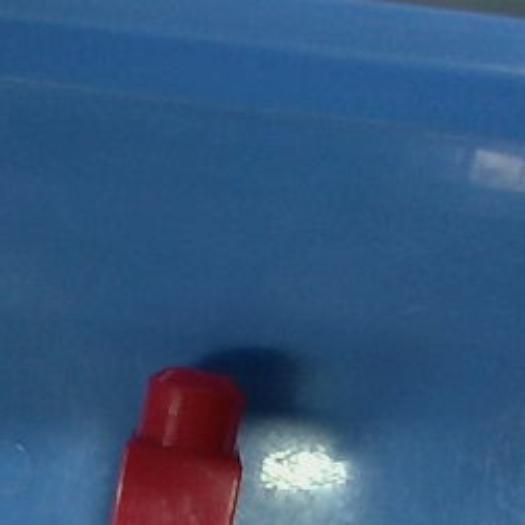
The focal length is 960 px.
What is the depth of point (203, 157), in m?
0.268
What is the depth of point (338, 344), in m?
0.276
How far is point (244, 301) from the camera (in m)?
0.274
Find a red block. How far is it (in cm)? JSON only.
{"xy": [180, 482], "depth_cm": 25.0}
